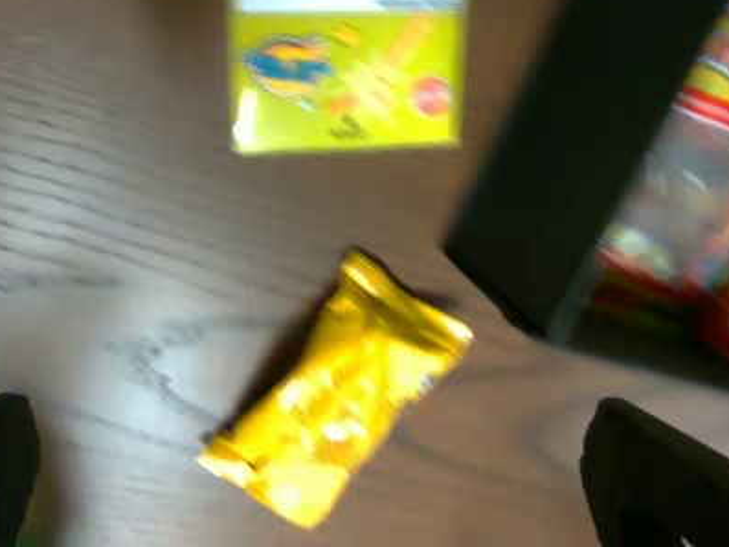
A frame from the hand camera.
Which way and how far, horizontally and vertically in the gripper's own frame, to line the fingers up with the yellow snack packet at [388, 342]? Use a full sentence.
The alignment correction needed for the yellow snack packet at [388, 342] in the gripper's frame is 3.4cm to the right and 8.4cm down.
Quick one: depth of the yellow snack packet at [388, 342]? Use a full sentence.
The photo places the yellow snack packet at [388, 342] at a depth of 24.8cm.
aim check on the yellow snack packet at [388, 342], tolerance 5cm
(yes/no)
No.
